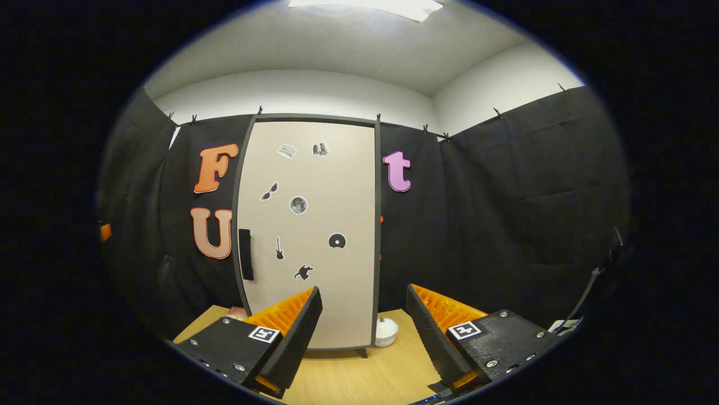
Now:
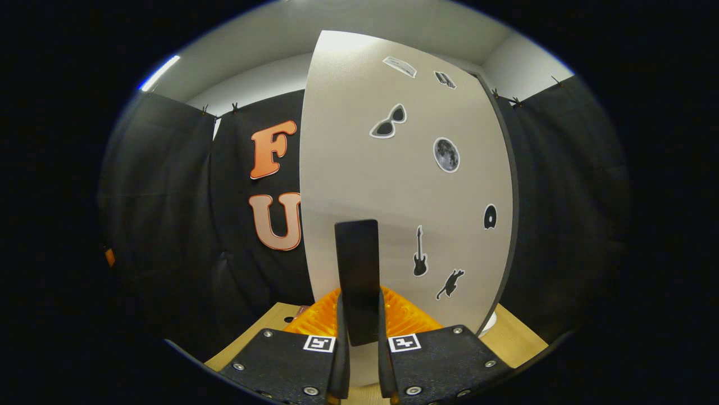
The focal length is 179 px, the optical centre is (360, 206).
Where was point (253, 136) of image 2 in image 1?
[201, 152]
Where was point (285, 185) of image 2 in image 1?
[221, 203]
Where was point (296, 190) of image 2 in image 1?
[229, 209]
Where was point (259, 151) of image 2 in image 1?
[204, 168]
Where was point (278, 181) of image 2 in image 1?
[216, 198]
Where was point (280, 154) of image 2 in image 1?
[220, 174]
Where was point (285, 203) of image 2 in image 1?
[220, 218]
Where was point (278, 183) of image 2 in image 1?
[216, 200]
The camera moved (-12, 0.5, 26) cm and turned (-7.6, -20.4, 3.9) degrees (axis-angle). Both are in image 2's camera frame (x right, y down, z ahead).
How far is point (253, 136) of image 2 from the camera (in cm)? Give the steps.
Match in image 1: (201, 152)
Lens distortion: too large to triangulate
Depth ≈ 74.5 cm
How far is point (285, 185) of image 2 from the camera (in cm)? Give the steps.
Match in image 1: (221, 203)
Lens distortion: too large to triangulate
Depth ≈ 73.5 cm
